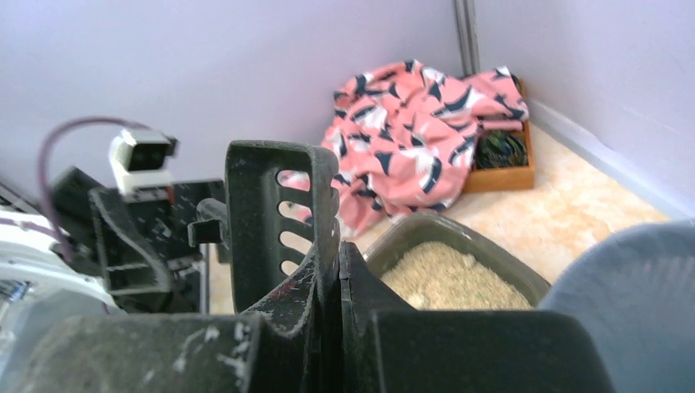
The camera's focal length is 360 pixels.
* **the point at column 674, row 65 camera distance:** 419mm.
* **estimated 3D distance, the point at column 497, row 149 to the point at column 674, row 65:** 230mm.
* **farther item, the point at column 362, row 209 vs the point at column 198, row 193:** The point at column 362, row 209.
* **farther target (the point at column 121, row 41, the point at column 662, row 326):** The point at column 121, row 41.
